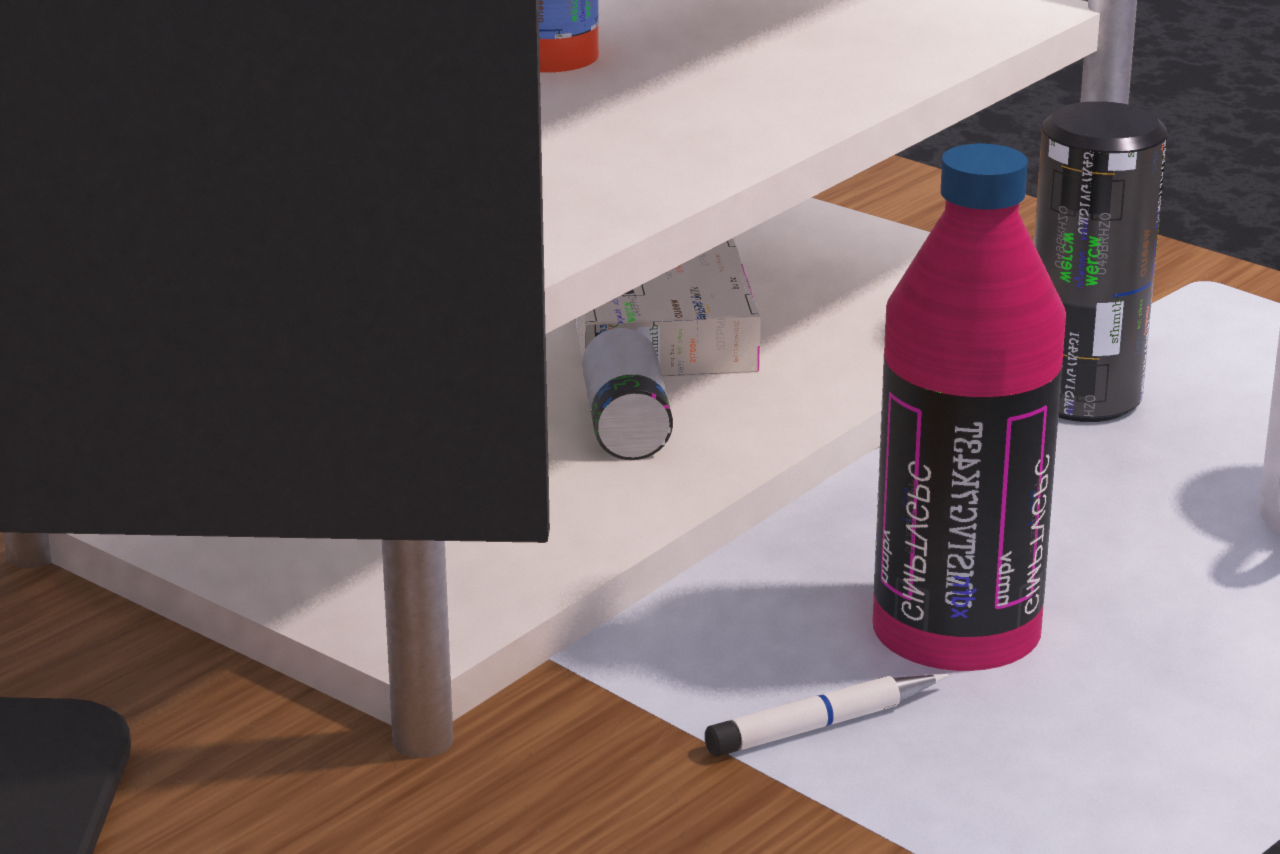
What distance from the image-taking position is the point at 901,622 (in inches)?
39.44

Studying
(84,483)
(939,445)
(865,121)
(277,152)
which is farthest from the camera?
(865,121)

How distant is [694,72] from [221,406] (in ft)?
1.275

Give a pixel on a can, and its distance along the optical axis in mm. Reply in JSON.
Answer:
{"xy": [1101, 247], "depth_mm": 1138}

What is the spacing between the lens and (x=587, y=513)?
3.520 ft

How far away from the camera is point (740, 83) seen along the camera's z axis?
3.694ft

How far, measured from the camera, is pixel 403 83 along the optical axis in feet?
2.495

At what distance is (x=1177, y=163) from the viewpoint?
3.697 meters

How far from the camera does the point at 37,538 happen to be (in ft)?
3.496

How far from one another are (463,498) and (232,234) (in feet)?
0.358

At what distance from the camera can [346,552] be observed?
1.045 meters

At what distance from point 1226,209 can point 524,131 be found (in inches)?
114.52

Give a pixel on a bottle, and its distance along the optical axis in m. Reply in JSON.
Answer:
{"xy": [969, 428], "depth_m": 0.953}

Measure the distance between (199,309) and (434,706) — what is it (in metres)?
0.207

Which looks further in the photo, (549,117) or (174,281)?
(549,117)

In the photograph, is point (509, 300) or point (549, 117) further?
point (549, 117)

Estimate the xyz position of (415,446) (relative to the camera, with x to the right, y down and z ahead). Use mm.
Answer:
(-69, 6, 814)

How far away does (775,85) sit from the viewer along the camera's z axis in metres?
1.124

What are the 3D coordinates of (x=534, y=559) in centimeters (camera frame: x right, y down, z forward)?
(-4.1, 5.2, 104.0)
